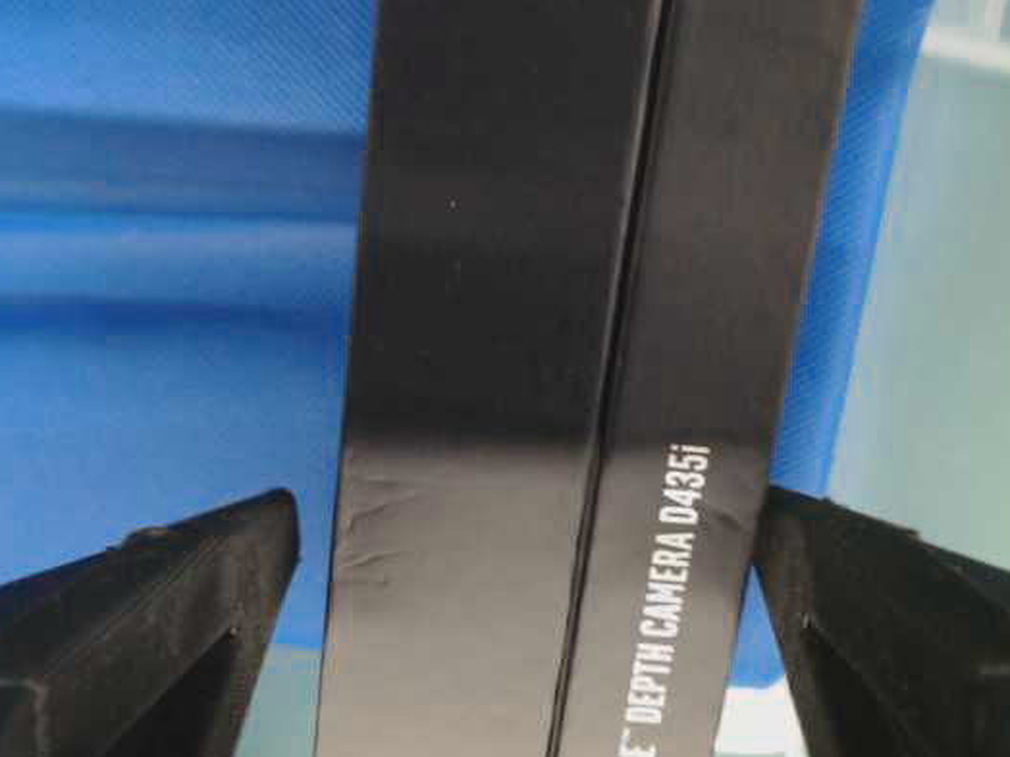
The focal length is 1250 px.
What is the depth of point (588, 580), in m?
0.15
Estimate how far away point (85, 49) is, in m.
0.22
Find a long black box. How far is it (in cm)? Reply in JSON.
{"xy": [750, 64], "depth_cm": 13.5}
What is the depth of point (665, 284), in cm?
14.3
